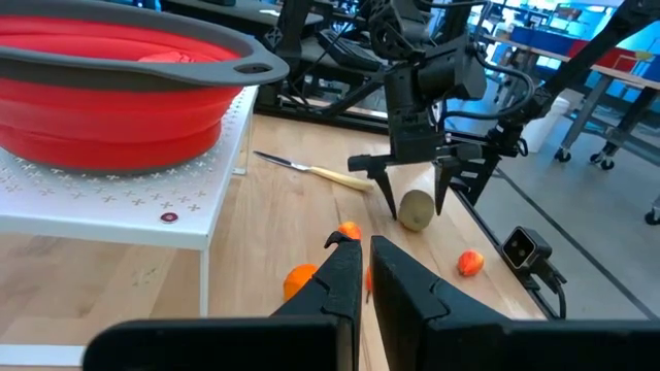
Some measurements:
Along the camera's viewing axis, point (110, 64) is 6 in out.
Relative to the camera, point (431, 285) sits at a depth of 3 in.
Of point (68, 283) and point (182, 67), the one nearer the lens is point (182, 67).
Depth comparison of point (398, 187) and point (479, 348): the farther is point (398, 187).
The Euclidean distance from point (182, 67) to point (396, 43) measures 13 in.
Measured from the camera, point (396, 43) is 17 in away.
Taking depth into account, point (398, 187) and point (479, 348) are 22 in apart.
